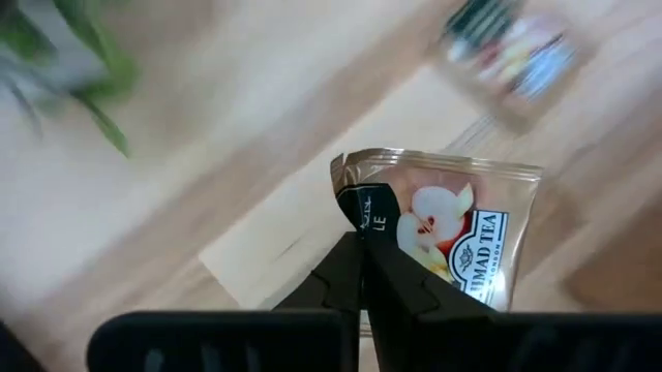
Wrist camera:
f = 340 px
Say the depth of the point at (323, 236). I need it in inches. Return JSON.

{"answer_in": 7.3}

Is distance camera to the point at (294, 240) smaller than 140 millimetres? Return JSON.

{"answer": false}

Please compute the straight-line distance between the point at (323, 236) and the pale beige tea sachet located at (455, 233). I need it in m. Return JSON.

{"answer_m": 0.092}

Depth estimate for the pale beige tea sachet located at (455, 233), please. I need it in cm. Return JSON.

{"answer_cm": 10.7}

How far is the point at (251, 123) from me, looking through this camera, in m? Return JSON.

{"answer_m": 0.183}

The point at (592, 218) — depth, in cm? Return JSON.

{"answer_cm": 19.2}

